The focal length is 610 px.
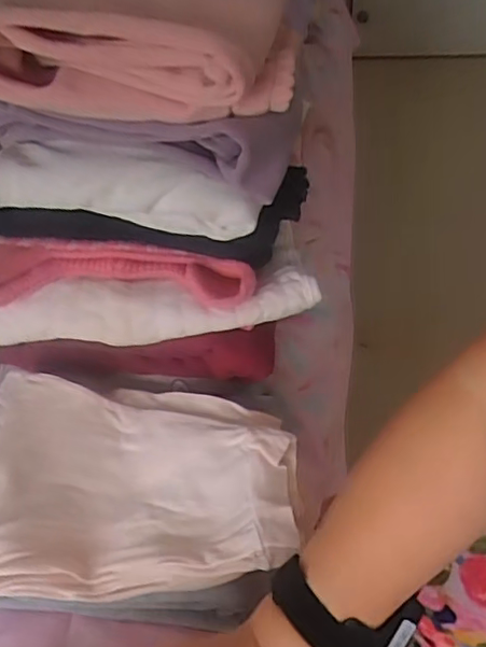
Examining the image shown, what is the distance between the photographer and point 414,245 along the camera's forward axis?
177.4cm

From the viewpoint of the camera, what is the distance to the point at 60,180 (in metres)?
0.426

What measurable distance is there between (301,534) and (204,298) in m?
0.186

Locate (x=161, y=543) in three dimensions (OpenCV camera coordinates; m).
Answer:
(-0.059, 0.158, 0.440)

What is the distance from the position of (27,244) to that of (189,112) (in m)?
0.180

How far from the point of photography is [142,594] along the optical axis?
42.7 cm

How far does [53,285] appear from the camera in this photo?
0.480 metres

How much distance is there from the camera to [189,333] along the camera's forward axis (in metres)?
0.481

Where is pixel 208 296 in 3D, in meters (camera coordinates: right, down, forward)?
(-0.026, -0.020, 0.471)

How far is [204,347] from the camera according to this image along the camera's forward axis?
0.498m

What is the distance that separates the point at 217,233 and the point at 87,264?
11.0cm

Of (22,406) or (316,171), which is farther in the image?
(316,171)

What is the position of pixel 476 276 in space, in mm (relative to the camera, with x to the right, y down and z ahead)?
(727, -147, 1894)

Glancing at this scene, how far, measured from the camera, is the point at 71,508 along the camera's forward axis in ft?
1.502

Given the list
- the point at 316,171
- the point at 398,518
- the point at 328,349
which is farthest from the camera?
the point at 316,171

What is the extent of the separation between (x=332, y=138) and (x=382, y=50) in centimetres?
149.2

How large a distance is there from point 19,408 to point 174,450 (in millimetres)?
124

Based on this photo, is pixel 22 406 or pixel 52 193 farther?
pixel 22 406

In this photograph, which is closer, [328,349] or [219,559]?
[219,559]

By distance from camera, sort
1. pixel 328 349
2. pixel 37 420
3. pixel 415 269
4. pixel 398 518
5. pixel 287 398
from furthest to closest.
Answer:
1. pixel 415 269
2. pixel 328 349
3. pixel 287 398
4. pixel 37 420
5. pixel 398 518

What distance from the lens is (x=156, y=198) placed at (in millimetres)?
435

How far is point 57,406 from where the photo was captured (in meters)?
0.491

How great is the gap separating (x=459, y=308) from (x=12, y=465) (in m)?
1.709
